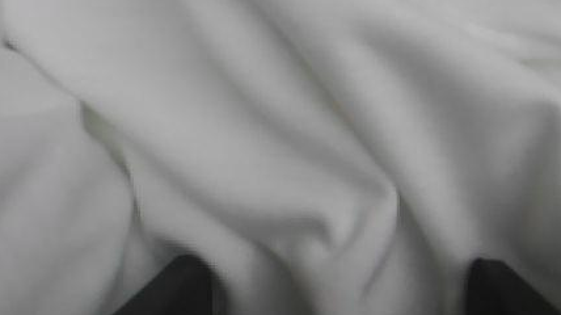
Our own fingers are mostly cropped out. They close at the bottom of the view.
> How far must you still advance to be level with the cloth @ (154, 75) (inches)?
Still 0.5 inches.
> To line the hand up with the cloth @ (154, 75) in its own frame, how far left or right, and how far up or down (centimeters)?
It's 3.4 centimeters to the left and 4.1 centimeters up.
